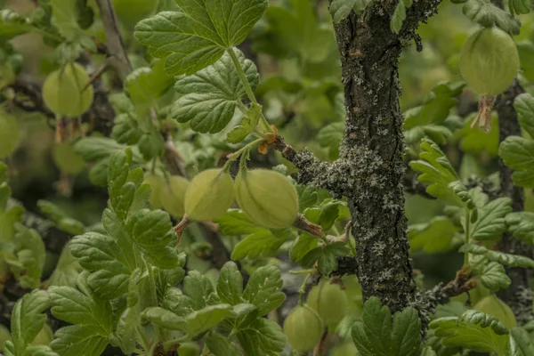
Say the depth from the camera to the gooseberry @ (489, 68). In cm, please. ~28.1 centimeters
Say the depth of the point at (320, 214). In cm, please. ~29.7 centimeters
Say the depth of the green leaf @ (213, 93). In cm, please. ~29.0 centimeters
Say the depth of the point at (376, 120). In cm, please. ~28.3 centimeters
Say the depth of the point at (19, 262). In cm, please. ~36.3 centimeters
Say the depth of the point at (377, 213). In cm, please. ~28.7 centimeters
